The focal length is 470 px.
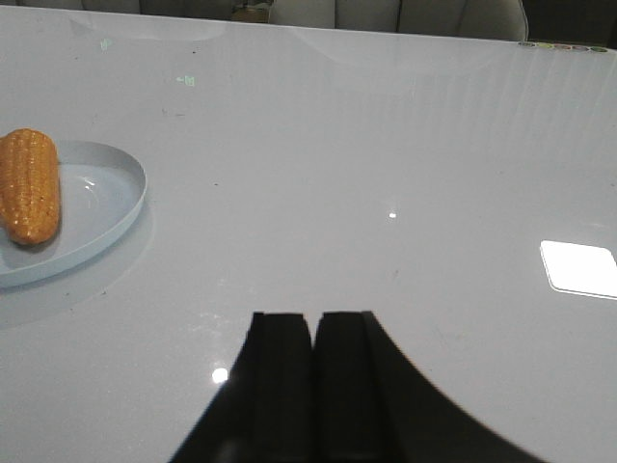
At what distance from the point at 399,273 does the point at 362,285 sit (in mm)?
31

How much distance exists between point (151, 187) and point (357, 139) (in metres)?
0.219

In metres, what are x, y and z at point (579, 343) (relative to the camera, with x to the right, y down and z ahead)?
(0.171, 0.077, 0.299)

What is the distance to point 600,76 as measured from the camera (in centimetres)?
69.0

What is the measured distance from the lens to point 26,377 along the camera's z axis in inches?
10.61

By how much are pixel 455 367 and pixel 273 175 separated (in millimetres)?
242

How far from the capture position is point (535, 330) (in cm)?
30.7

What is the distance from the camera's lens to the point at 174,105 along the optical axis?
0.566m

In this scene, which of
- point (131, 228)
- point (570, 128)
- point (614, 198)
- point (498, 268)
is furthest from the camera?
point (570, 128)

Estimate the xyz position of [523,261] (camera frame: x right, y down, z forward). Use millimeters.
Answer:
(164, 31, 359)

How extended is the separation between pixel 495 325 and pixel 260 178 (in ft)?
0.776

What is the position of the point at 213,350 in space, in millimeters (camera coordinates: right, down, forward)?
(-55, 79, 287)

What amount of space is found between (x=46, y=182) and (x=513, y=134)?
464mm

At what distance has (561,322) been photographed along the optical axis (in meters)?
0.313

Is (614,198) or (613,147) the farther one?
(613,147)

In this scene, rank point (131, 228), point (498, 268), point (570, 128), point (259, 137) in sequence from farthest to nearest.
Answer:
point (570, 128) → point (259, 137) → point (131, 228) → point (498, 268)

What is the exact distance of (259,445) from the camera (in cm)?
6.9

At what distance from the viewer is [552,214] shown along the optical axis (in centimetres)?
41.0

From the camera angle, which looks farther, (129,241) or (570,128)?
(570,128)

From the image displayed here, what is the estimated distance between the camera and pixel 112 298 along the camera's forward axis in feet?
1.045

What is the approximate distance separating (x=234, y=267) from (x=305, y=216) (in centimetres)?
8.2

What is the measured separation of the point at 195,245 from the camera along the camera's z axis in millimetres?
364

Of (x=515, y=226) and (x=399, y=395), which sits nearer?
(x=399, y=395)
